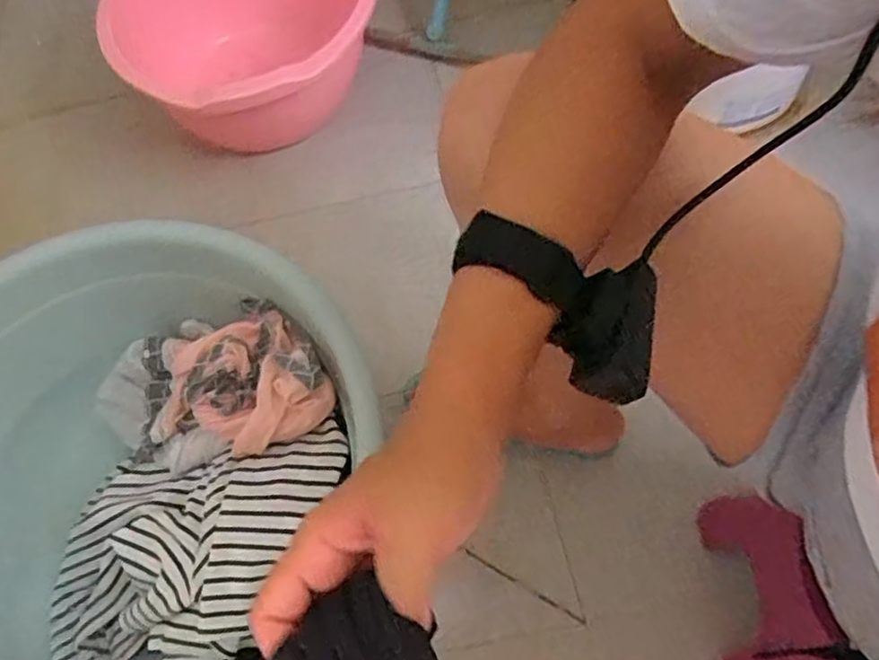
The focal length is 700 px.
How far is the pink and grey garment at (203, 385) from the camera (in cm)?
75.7
